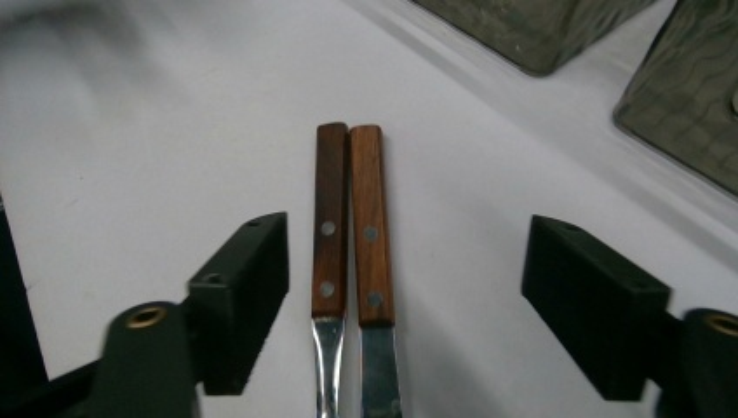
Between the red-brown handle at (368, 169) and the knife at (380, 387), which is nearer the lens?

knife

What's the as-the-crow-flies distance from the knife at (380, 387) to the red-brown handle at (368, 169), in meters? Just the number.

0.09

